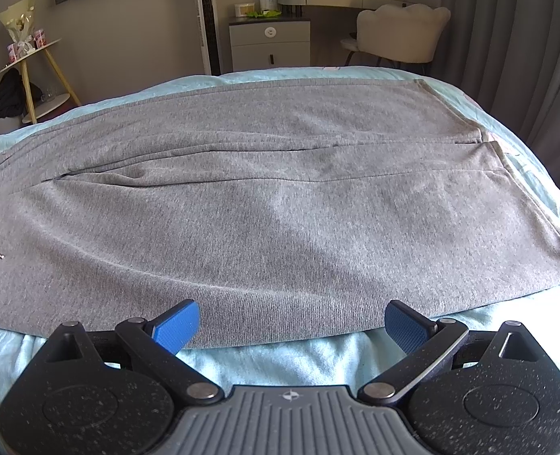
Input: Hey, which is nearer the camera, the spot at [465, 5] or the spot at [86, 58]?
Output: The spot at [465, 5]
Input: Hey, which is nearer the camera, the spot at [112, 18] or the spot at [368, 338]?
Output: The spot at [368, 338]
Input: Hey, which is nearer the camera, the spot at [254, 15] or the spot at [517, 178]?
Output: The spot at [517, 178]
Input: How far off is the spot at [67, 37] from whoever took this picture (feet)?
Output: 4.3 feet
